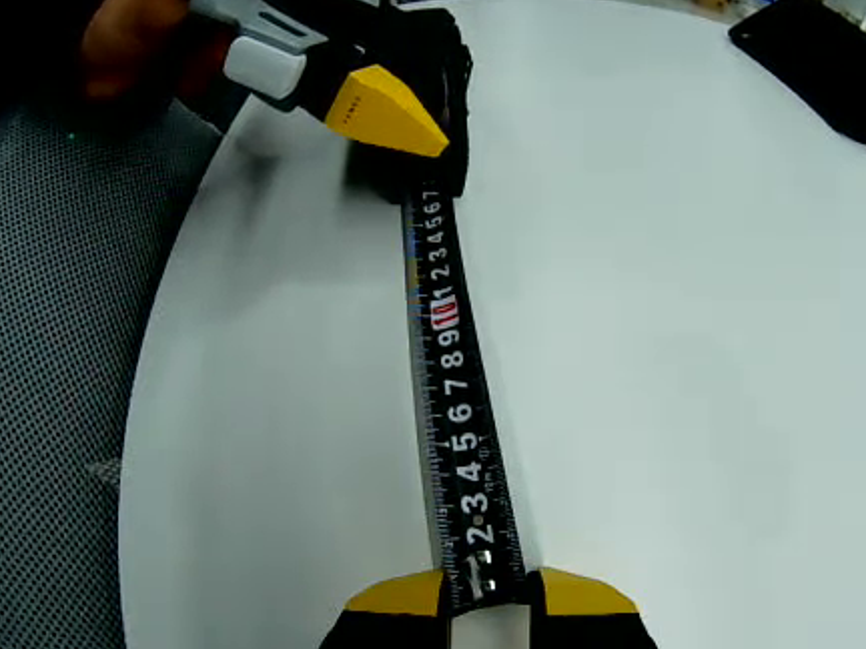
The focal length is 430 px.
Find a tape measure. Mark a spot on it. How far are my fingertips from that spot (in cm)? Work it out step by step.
Where the fingertips would meet: pixel (503, 553), depth: about 12.5 cm
Tape measure: pixel (468, 491), depth: about 11.7 cm
Forward = object depth - fingertip depth = 11.7 - 12.5 = -0.8 cm
Right of the fingertips: about -1.1 cm
Down from the fingertips: about -2.4 cm
Total distance = sqrt(forward^2 + right^2 + down^2) = sqrt((-0.8)^2 + (-1.1)^2 + (-2.4)^2) = 2.8 cm
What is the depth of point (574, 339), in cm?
16.7
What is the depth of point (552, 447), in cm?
14.8
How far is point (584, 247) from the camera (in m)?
0.188
